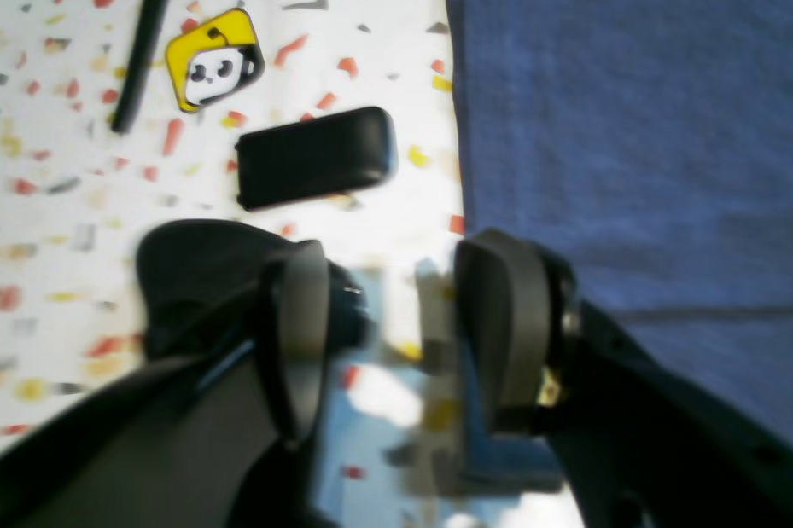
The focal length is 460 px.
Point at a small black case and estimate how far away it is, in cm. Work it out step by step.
Location: (315, 156)
Opposite edges: (238, 173), (394, 142)
Apparent size = √((394 − 238)² + (173 − 142)²) = 159 px
Real size ≈ 7.5 cm
Depth = focal length × real size ÷ apparent size = 460 × 7.5 ÷ 159 = 21.7 cm
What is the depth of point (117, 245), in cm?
22.8
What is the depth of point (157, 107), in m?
0.242
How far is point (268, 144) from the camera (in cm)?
21.4
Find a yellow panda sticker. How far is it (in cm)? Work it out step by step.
Location: (212, 59)
Opposite edges: (173, 81), (256, 38)
Apparent size = √((256 − 173)² + (81 − 38)²) = 93 px
Real size ≈ 5.0 cm
Depth = focal length × real size ÷ apparent size = 460 × 5.0 ÷ 93 = 24.7 cm
